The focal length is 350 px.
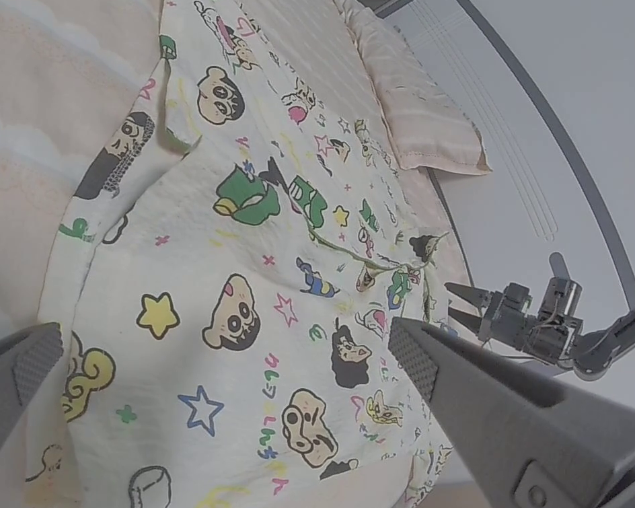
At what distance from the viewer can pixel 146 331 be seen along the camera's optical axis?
0.14m

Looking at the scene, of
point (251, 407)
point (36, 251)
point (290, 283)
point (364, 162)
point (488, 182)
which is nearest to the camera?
point (36, 251)

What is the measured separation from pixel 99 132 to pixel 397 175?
698 millimetres

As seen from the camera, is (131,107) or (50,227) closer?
(50,227)

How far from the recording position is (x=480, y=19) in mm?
1123

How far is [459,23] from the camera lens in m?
1.16

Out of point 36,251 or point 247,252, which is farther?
point 247,252

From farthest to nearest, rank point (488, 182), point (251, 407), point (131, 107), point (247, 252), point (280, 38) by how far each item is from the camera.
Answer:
point (488, 182)
point (280, 38)
point (247, 252)
point (251, 407)
point (131, 107)

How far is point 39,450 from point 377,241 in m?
0.40

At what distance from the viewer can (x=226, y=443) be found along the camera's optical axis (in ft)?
0.52

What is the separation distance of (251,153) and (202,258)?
0.11m

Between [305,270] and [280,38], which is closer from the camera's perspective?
[305,270]

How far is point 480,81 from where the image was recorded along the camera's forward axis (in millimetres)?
1105

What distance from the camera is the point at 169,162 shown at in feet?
0.56

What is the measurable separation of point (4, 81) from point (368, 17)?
1.14 metres

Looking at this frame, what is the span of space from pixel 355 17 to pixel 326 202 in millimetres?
887

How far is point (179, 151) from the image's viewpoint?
18.1 cm

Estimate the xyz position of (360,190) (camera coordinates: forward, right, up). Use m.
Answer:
(0.456, 0.057, 0.079)

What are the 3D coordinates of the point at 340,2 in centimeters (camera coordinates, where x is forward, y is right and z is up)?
(96.4, 11.7, 80.2)

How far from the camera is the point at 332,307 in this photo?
293 millimetres

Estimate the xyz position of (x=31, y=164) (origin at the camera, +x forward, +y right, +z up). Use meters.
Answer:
(0.106, -0.114, 0.030)

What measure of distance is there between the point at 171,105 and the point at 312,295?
170 mm

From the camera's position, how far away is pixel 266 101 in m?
0.30
